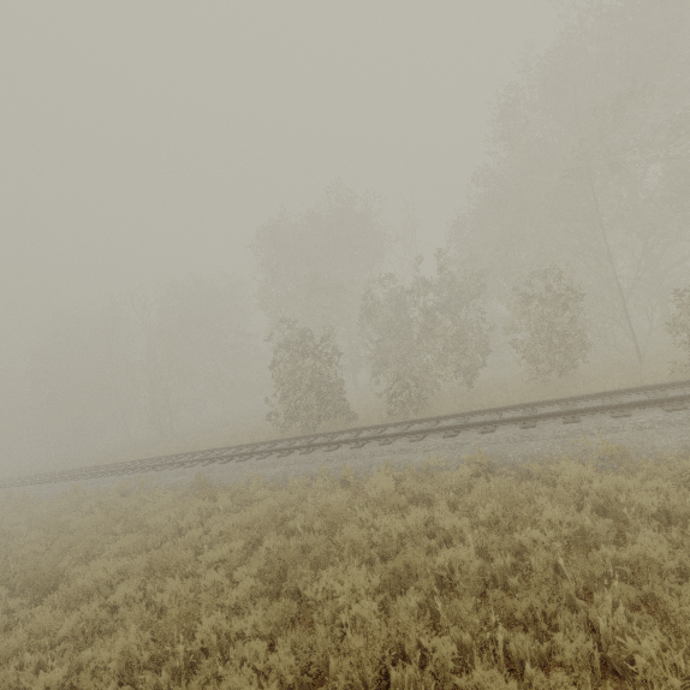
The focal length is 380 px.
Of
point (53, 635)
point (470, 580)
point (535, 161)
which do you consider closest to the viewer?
point (470, 580)

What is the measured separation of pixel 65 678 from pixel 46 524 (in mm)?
10422

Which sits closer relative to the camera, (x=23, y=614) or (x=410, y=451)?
(x=23, y=614)

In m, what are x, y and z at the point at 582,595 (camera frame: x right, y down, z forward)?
(2.89, 3.06, 4.62)

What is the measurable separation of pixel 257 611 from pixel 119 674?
1.75 m

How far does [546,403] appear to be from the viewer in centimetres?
1114

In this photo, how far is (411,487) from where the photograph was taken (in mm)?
8523

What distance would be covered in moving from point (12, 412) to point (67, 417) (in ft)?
75.1

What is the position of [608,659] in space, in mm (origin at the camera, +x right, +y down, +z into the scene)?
(2534, 3021, 3625)

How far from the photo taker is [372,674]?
12.2 ft

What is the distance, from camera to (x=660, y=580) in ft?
14.0

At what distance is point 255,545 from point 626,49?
24807mm

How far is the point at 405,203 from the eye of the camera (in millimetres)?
32038

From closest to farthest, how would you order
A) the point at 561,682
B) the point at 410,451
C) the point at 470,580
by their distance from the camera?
the point at 561,682 → the point at 470,580 → the point at 410,451

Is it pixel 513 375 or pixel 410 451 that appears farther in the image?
pixel 513 375

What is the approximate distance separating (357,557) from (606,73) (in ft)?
80.8

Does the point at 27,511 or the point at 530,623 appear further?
the point at 27,511

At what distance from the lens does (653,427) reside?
798cm

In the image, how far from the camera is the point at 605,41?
1874 centimetres

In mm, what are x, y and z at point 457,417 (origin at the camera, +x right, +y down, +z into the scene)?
(3625, 2354, 12347)

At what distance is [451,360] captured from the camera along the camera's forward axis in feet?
58.8

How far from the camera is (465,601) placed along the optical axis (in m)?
4.65

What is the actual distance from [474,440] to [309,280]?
19.5 meters
